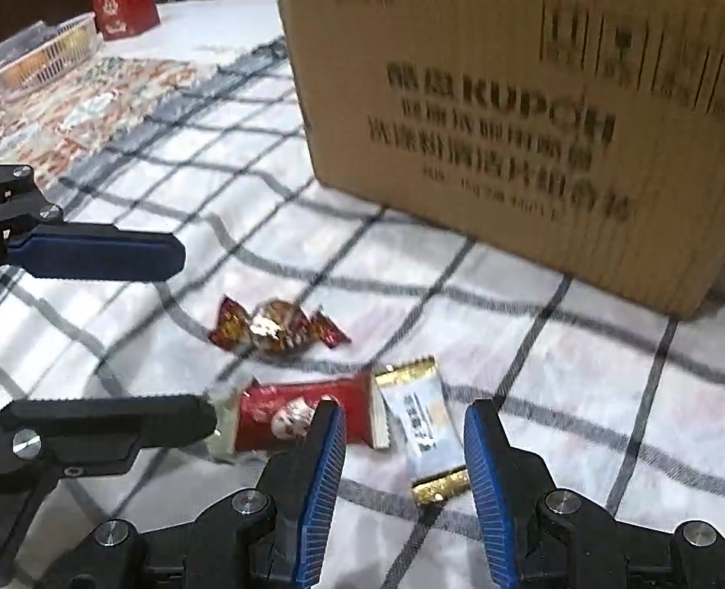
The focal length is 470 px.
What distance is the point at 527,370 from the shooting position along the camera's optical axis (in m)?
0.190

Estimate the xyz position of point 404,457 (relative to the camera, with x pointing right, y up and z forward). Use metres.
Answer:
(0.015, -0.063, 0.173)

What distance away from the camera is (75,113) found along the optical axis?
504 mm

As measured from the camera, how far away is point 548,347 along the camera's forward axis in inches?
7.70

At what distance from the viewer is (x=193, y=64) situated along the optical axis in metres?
0.520

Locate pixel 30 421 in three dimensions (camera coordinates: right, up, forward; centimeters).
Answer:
(-7.4, -2.8, 8.3)

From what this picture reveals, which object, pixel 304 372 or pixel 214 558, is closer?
pixel 214 558

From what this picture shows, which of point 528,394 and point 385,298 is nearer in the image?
point 528,394

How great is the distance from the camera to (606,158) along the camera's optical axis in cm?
15.8

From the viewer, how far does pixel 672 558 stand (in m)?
0.058

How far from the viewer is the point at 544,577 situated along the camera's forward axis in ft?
0.206

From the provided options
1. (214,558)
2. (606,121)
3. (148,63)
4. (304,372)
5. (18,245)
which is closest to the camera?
(214,558)

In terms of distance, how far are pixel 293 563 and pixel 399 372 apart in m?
0.125

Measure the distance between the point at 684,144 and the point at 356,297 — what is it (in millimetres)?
162

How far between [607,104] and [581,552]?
0.147 m

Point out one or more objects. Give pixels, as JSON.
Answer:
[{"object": "white wire basket", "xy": [48, 56]}]

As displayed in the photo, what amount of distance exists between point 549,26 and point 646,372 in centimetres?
14.9

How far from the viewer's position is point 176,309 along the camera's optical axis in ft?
0.788
